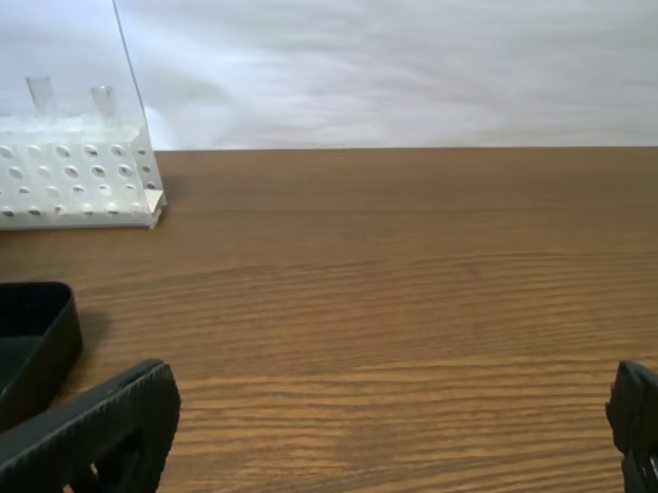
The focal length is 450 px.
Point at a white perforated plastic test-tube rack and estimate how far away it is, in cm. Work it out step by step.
Pixel: (54, 171)
Edge pixels: (57, 115), (59, 226)
Apparent size = √((59 − 57)² + (226 − 115)²) = 111 px
Actual size ≈ 10.2 cm
Distance from the camera = focal length × actual size / apparent size = 450 × 10.2 / 111 = 41.4 cm
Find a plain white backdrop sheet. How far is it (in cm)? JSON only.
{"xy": [266, 73], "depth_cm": 54.9}
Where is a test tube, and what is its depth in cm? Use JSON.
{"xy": [39, 82], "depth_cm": 51.6}
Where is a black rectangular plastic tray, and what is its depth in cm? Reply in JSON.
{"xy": [17, 323], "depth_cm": 30.2}
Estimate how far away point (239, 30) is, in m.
0.52
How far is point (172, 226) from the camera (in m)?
0.44
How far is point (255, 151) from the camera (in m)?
0.59
